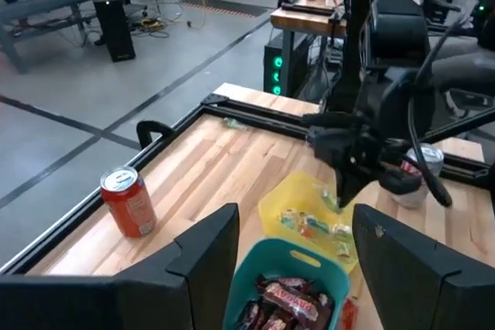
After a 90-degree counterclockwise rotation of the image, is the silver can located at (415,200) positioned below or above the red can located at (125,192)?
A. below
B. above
B
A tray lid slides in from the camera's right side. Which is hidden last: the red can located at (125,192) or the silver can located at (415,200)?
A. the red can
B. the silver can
A
